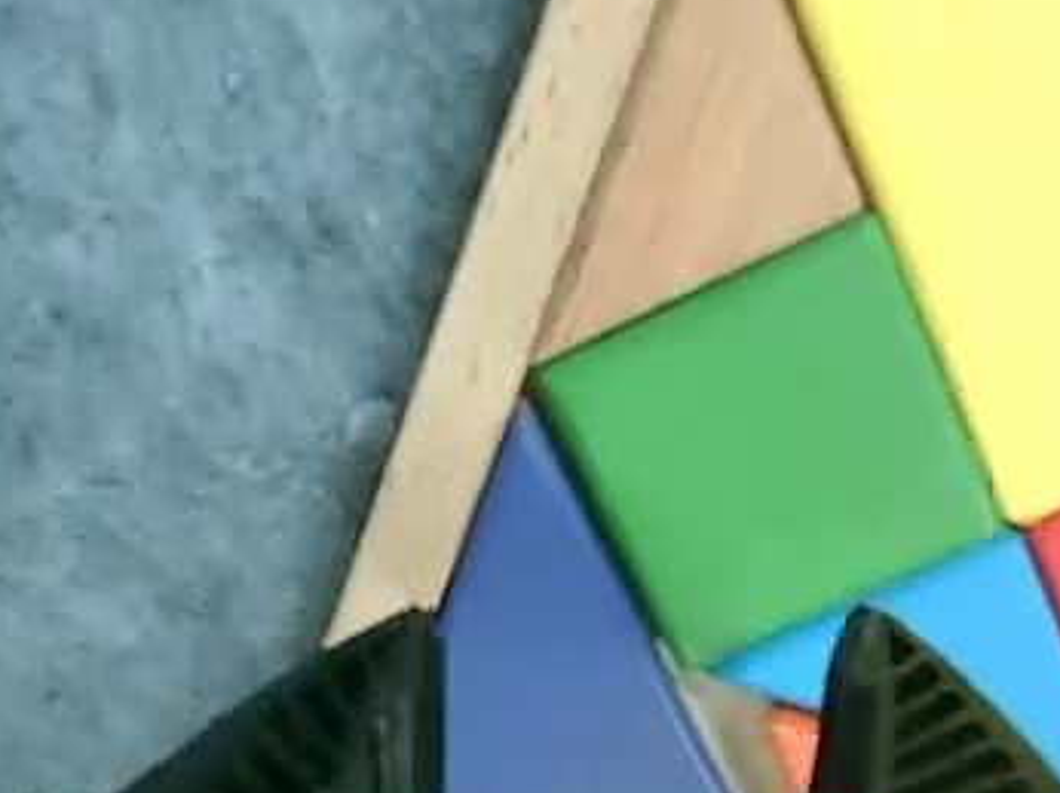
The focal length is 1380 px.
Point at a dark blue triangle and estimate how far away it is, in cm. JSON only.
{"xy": [549, 714], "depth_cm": 14.0}
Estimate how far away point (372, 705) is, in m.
0.107
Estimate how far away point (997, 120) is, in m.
0.125
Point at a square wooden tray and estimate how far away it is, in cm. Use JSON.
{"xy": [592, 102], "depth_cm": 12.3}
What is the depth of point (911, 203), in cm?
12.7
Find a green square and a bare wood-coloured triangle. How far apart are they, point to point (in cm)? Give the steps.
Green square: at (764, 439), depth ≈ 13.1 cm
Bare wood-coloured triangle: at (718, 117), depth ≈ 12.4 cm
Gap across the image ≈ 3.0 cm
Depth gap = 13.1 - 12.4 = 0.7 cm
Straight-line distance = √(gap across the image² + depth gap²) = √(3.0² + 0.7²) = 3.1 cm
